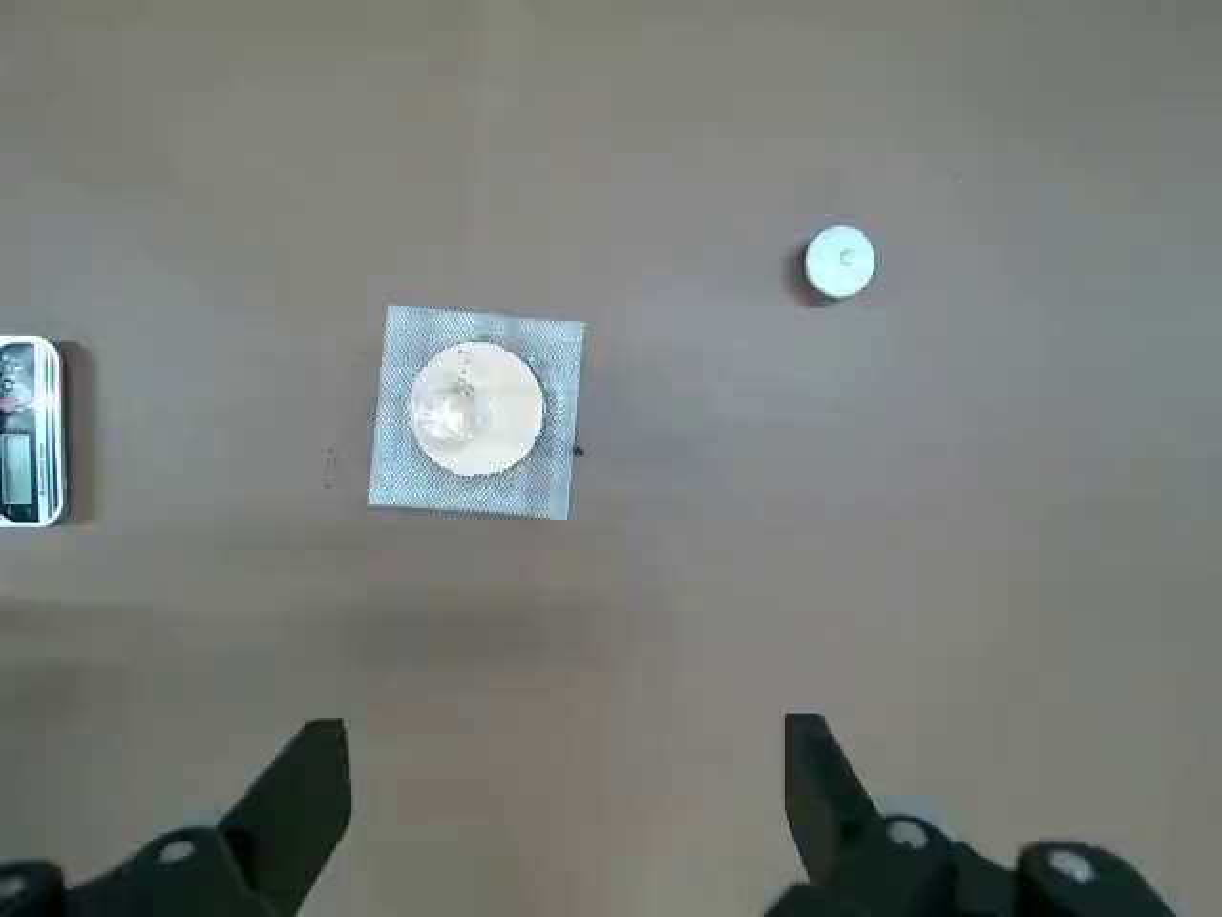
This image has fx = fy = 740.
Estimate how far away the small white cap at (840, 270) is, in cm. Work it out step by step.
Physical span ≈ 5.4 cm
Endpoints: (840, 226), (840, 298)
Span in pixels = 298 - 226 = 72 px
Depth = focal length × physical span / span in pixels = 740 × 5.4 / 72 = 55.5 cm
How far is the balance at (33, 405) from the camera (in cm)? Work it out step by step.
Physical span ≈ 14.8 cm
Endpoints: (33, 337), (33, 526)
Span in pixels = 526 - 337 = 189 px
Depth = focal length × physical span / span in pixels = 740 × 14.8 / 189 = 57.9 cm
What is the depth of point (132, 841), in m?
0.608
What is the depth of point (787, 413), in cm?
59.5
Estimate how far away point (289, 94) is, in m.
0.585
